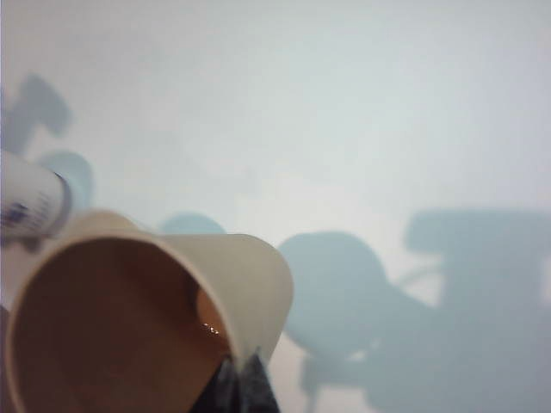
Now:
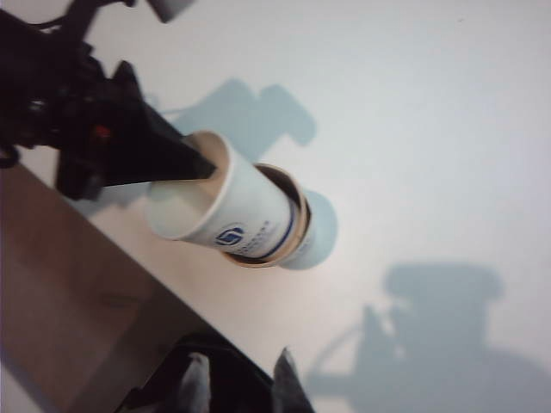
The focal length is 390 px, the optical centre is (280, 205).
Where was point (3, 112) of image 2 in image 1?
moved
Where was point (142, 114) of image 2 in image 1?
moved
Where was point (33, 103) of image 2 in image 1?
moved
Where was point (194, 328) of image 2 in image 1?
hidden
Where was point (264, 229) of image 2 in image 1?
moved
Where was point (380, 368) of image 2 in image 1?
out of view
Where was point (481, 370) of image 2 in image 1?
out of view
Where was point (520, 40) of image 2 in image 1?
out of view
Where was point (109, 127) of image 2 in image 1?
out of view
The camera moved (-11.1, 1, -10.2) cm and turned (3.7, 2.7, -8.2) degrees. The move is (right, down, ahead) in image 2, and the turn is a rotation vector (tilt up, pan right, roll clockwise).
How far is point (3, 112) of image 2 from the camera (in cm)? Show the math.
Match in image 1: it moved, so can't triangulate
Depth ~ 19.1 cm
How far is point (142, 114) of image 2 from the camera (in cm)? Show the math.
Match in image 1: it moved, so can't triangulate
Depth ~ 22.9 cm
